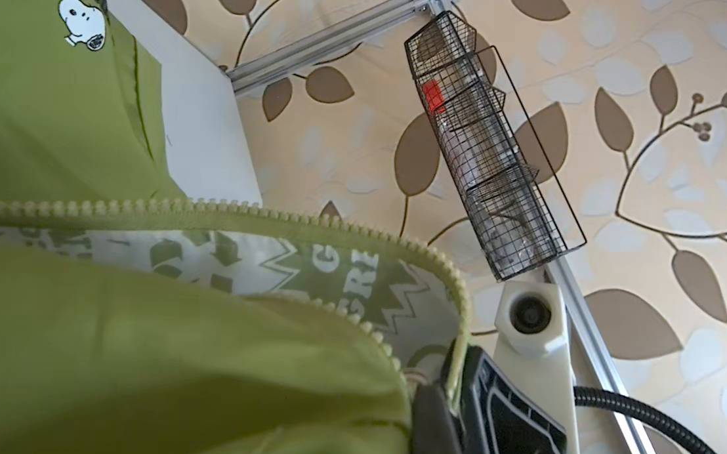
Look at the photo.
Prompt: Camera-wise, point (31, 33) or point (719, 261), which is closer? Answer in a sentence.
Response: Pretty sure it's point (31, 33).

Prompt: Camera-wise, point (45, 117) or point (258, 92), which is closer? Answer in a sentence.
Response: Pretty sure it's point (45, 117).

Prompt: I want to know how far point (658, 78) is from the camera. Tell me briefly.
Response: 0.674 m, roughly.

